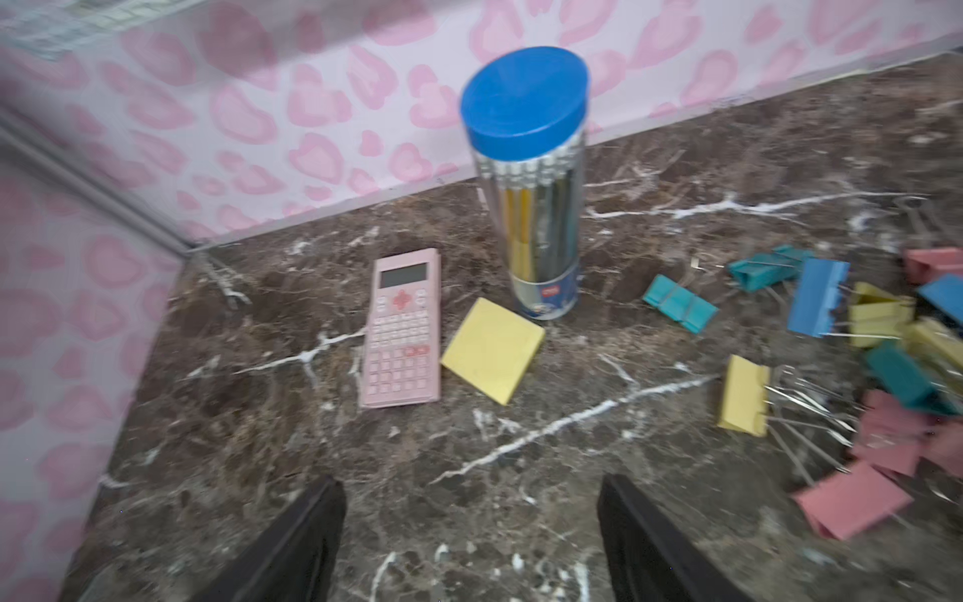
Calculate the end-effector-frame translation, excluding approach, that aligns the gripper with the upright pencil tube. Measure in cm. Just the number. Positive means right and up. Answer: 4, 4
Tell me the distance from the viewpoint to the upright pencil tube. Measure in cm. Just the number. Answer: 20
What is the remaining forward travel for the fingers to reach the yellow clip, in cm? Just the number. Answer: 13
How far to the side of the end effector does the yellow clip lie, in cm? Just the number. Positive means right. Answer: 20
